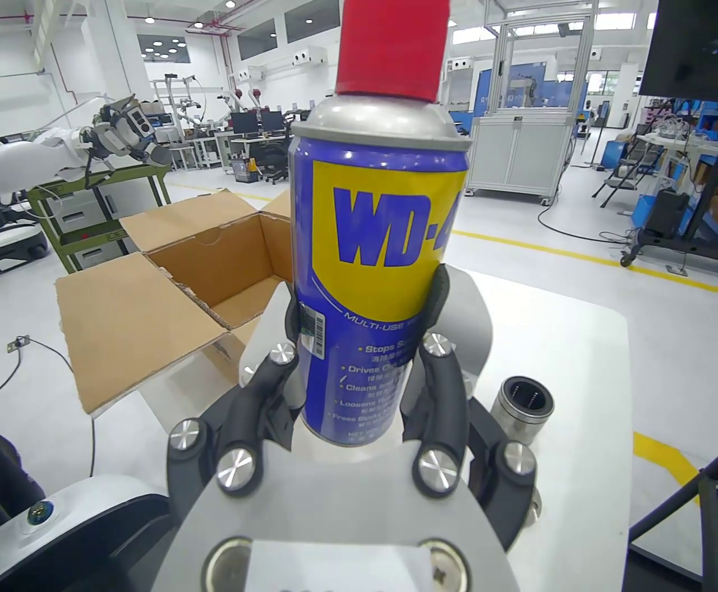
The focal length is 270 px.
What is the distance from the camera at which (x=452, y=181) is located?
0.079m

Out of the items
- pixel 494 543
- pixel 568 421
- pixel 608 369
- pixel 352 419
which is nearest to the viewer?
pixel 494 543

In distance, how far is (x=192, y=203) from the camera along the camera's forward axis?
54.5 centimetres

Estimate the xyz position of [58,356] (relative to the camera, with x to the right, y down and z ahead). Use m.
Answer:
(-1.553, 0.365, 1.330)

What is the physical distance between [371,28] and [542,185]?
370.8cm

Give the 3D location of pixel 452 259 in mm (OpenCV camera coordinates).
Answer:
(788, -217, 2041)

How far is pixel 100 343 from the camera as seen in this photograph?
0.239 m

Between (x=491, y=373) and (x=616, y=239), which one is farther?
(x=616, y=239)

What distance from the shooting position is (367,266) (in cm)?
8.7

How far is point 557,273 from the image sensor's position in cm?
172.9

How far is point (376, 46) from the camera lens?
7.1 cm

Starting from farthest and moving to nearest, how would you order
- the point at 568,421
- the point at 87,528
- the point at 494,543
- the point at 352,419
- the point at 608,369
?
the point at 87,528 → the point at 608,369 → the point at 568,421 → the point at 352,419 → the point at 494,543

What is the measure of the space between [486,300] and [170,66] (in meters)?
7.807

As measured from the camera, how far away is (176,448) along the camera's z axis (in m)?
0.068

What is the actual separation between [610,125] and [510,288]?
6030mm

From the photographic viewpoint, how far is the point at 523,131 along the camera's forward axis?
2784 millimetres

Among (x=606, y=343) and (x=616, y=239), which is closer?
(x=606, y=343)

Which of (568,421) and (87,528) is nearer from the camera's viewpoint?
(568,421)

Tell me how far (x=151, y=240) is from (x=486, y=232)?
2571mm

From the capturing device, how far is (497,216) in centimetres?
275.4

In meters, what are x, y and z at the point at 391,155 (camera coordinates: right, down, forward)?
(0.011, -0.036, 0.073)

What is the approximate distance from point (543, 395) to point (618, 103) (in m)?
6.301

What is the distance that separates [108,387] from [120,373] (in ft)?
0.046
